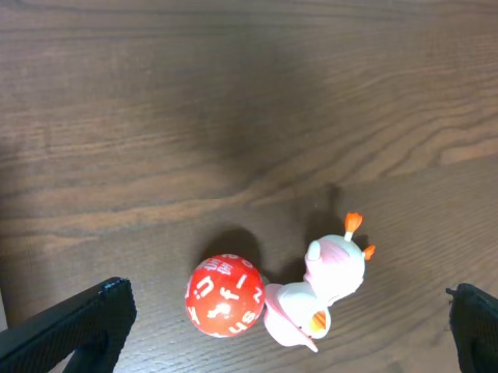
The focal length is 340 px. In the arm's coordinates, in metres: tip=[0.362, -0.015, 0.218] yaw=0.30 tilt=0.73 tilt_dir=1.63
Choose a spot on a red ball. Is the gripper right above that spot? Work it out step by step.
Red ball: pixel (224, 296)
Spot straight below the gripper: (241, 291)
Offset right in the picture ≈ -0.013 m
Offset up in the picture ≈ -0.004 m
Picture right, in the arm's axes = (cos(yaw), sin(yaw)) = (cos(0.30), sin(0.30)) = (0.955, 0.296)
Picture up, in the arm's axes = (-sin(yaw), cos(yaw)) = (-0.296, 0.955)
Move = offset right * picture right + offset up * picture up = -0.013 * (0.955, 0.296) + (-0.004) * (-0.296, 0.955) = (-0.011, -0.008) m
Goal = tip + move = (0.362, -0.015) + (-0.011, -0.008) = (0.351, -0.023) m
Length of the move = sqrt((-0.011)^2 + (-0.008)^2) = 0.014 m
Lined up (within 0.02 m)? 0.014 < 0.02, so yes
